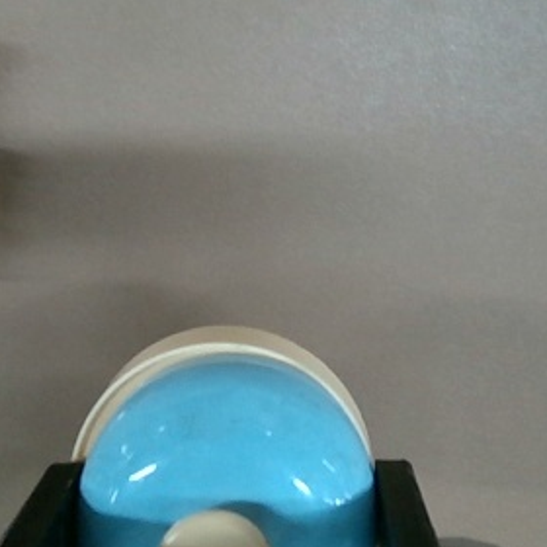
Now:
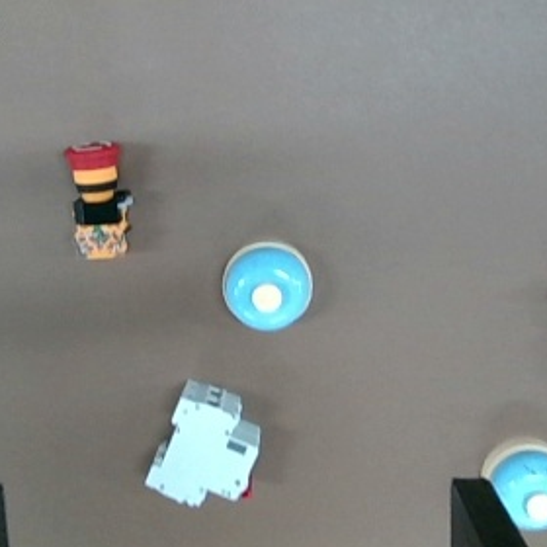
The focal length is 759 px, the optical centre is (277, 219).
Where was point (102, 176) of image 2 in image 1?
out of view
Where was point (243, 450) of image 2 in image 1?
out of view
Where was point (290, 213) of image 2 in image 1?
[307, 233]
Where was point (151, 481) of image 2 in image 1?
out of view
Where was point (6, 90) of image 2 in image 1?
out of view
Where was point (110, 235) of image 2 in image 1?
out of view
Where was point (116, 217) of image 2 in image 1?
out of view
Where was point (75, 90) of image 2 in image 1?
out of view
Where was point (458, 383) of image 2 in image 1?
out of view
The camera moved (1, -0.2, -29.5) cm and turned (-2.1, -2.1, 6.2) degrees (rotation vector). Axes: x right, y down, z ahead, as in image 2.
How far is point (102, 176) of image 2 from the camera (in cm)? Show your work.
Match in image 1: out of view, so can't triangulate
Depth ≈ 51.0 cm
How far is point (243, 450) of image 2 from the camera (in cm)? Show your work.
Match in image 1: out of view, so can't triangulate
Depth ≈ 53.7 cm
